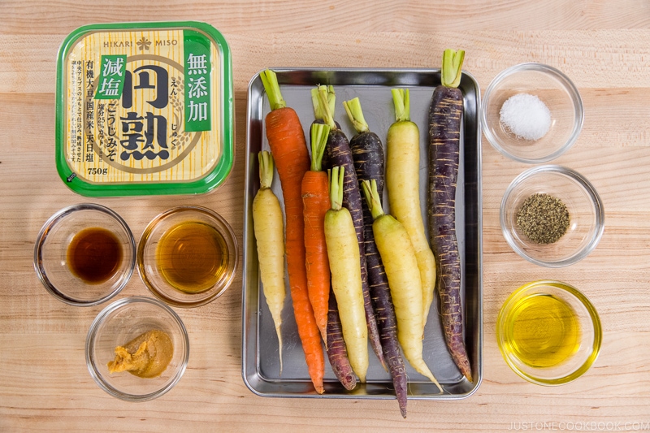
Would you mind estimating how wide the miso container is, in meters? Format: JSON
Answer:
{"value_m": 0.127}
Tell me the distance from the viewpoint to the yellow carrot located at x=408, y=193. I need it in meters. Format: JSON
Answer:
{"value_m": 0.380}
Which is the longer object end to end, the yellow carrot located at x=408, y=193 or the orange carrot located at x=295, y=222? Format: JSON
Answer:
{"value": "orange carrot"}
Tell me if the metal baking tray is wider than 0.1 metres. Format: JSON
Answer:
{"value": true}
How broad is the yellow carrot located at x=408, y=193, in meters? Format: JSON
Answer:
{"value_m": 0.021}
